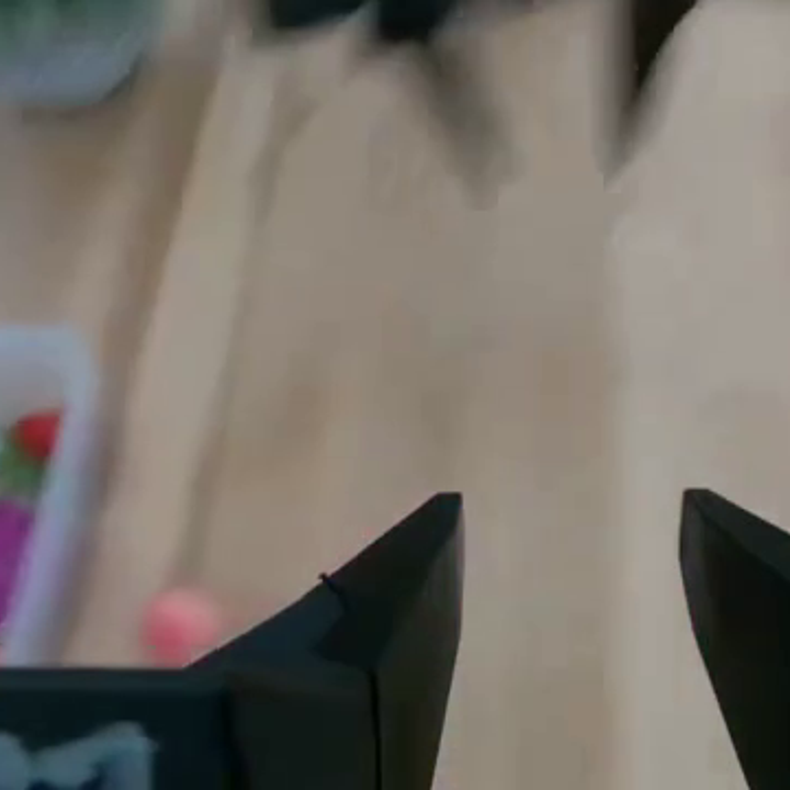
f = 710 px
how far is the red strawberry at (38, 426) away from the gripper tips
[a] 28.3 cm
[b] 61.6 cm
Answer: [a]
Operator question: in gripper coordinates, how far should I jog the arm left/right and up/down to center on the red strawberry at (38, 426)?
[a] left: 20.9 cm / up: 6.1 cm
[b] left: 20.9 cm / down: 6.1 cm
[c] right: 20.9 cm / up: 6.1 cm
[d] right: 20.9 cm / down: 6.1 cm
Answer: [b]
